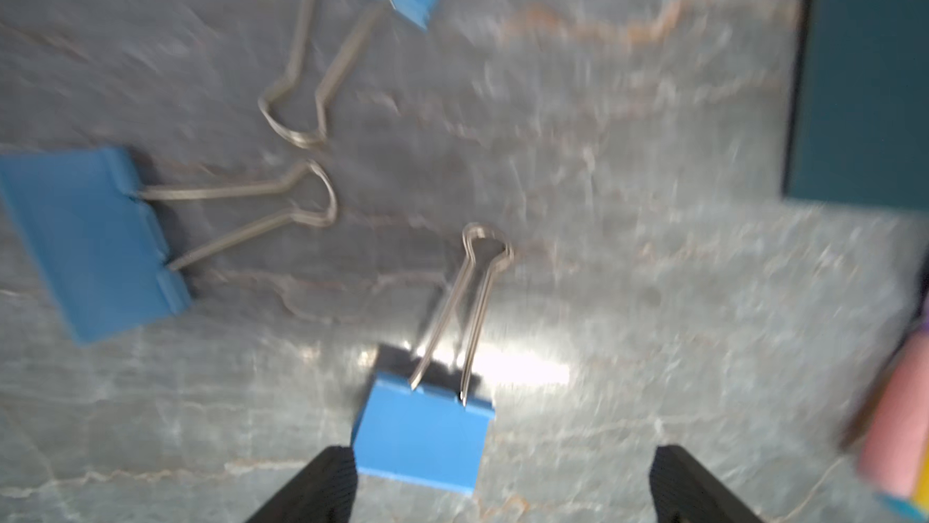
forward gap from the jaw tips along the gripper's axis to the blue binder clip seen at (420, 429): 0.034m
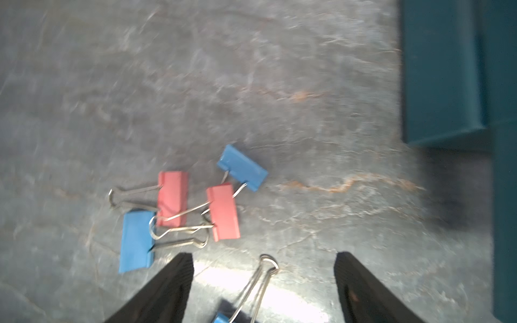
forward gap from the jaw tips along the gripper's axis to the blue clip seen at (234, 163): 0.108m
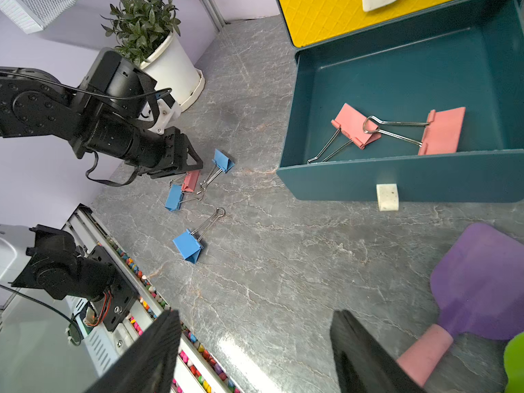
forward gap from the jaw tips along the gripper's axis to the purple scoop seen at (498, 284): 0.089m
